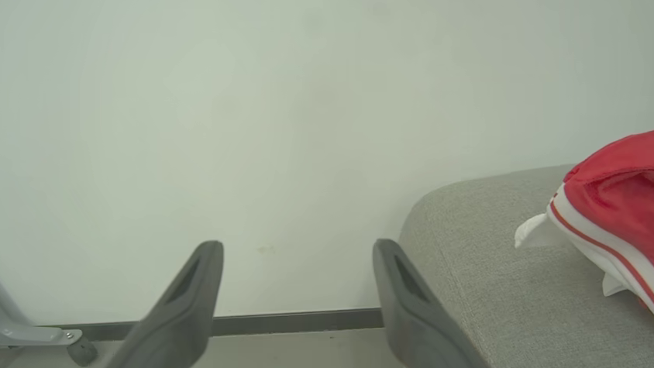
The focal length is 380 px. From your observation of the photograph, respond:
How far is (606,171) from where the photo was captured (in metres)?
0.216

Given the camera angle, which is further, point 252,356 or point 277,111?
point 252,356

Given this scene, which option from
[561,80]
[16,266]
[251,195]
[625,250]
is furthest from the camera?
[16,266]

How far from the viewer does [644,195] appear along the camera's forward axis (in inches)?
8.34

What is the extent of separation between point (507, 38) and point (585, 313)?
399 millimetres

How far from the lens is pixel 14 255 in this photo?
2.431 ft

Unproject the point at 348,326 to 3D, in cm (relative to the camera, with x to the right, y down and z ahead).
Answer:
(4.5, 28.8, 74.2)

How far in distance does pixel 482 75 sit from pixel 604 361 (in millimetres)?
423

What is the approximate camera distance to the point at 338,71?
0.572 metres

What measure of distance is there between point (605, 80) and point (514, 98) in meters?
0.120

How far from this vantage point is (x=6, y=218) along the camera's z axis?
0.708 metres

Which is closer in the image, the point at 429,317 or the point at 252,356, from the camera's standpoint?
the point at 429,317

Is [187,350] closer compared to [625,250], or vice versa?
[187,350]

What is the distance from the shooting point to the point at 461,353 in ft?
0.226

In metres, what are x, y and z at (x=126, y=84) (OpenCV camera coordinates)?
(-0.310, -0.155, 0.600)

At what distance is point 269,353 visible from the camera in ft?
2.344

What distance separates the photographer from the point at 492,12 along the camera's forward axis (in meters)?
0.530

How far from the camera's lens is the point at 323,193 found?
0.643 meters

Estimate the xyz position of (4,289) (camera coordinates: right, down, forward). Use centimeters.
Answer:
(-72.2, 23.0, 77.9)

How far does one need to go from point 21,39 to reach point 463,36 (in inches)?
25.78

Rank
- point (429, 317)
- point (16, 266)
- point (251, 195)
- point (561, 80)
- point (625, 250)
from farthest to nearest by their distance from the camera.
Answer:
point (16, 266) > point (251, 195) > point (561, 80) > point (625, 250) > point (429, 317)

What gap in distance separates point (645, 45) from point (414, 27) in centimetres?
30.6

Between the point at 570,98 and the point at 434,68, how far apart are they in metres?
0.199
